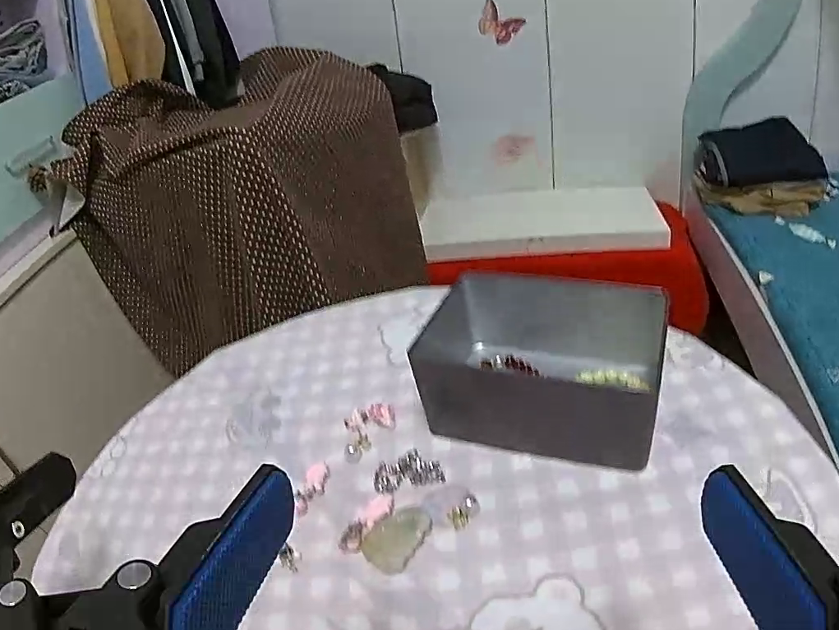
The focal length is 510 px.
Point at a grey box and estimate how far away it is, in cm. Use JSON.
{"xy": [568, 328], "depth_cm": 35.5}
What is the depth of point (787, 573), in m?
0.068
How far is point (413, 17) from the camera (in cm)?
115.2
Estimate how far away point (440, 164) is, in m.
1.409
